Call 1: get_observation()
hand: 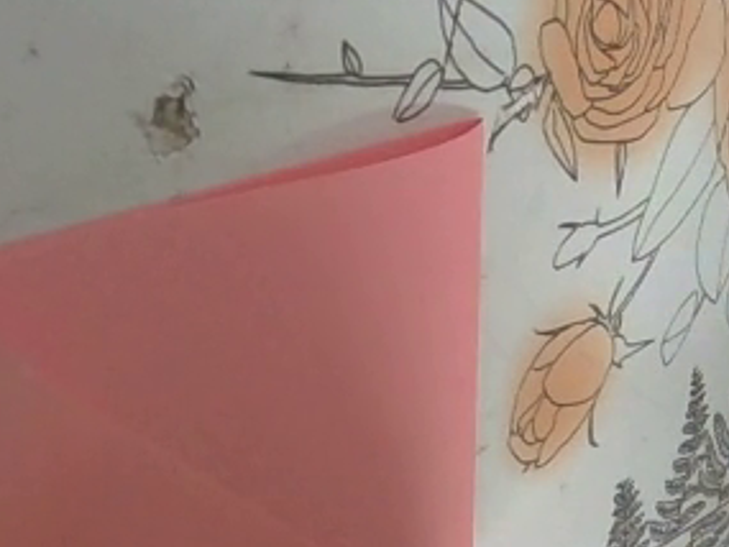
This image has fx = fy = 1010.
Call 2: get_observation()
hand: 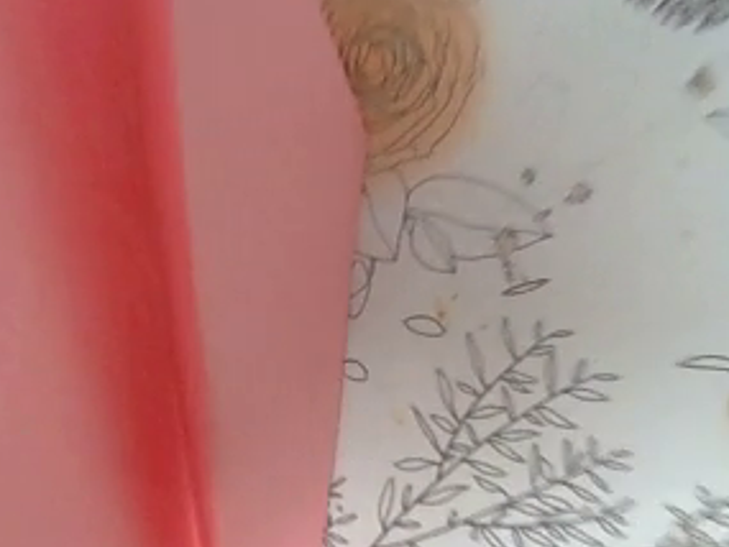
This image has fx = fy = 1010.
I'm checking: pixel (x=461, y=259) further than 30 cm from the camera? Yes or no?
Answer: no
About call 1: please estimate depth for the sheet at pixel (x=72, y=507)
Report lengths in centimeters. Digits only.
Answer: 6.7
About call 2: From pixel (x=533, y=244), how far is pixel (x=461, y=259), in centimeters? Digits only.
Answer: 1.3
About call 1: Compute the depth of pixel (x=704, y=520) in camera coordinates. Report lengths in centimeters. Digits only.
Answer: 15.3
